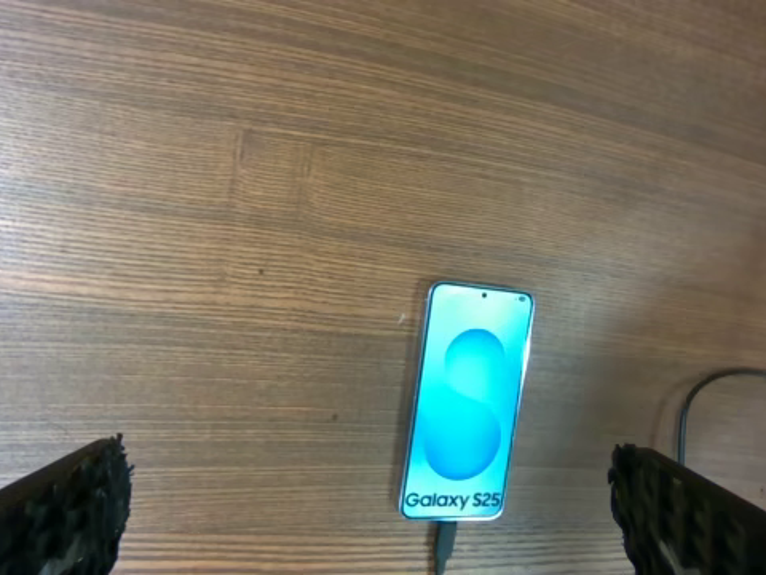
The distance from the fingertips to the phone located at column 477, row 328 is 226 mm.
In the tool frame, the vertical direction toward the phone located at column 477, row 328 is down.
